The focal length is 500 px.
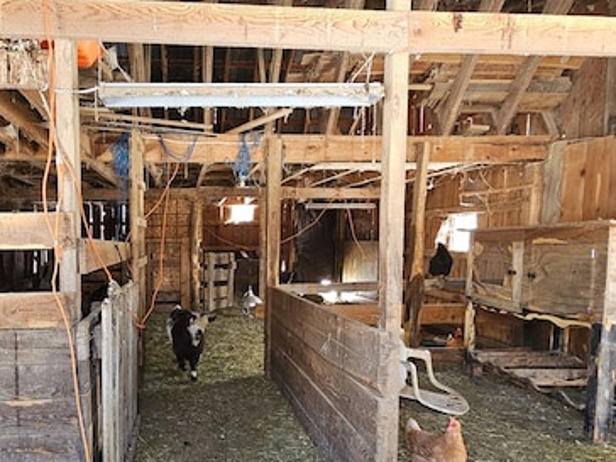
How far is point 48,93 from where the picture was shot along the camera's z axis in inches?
89.3

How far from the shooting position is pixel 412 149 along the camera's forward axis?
6.28 m

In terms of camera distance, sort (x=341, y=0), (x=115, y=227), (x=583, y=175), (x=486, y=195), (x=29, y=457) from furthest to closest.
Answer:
(x=115, y=227) > (x=486, y=195) > (x=583, y=175) > (x=341, y=0) > (x=29, y=457)

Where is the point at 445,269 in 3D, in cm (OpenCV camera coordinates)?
(203, 64, 824)

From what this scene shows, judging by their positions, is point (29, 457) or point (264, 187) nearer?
point (29, 457)

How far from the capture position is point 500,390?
5062mm

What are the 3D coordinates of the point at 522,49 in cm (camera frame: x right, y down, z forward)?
(101, -87, 279)

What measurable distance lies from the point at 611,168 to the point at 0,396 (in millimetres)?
5660

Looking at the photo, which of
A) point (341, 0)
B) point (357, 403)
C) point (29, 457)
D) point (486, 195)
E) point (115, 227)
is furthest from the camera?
point (115, 227)

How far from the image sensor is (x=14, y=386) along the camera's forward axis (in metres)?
1.98

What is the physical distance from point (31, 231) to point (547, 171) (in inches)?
230

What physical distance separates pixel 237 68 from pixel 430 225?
15.2ft

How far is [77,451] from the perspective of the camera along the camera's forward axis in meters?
2.05

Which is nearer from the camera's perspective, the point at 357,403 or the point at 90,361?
the point at 90,361

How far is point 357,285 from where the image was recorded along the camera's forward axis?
6489 mm

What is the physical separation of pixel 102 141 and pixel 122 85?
3.15 m

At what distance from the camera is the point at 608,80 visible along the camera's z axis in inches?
226

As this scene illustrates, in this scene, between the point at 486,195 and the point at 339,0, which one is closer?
the point at 339,0

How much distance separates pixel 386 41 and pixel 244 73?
15.0ft

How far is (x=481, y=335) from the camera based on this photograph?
23.3 ft

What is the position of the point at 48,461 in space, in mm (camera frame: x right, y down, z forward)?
(-1167, 1038, 2022)

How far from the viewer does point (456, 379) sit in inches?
210

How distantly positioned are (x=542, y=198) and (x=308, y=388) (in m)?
4.07
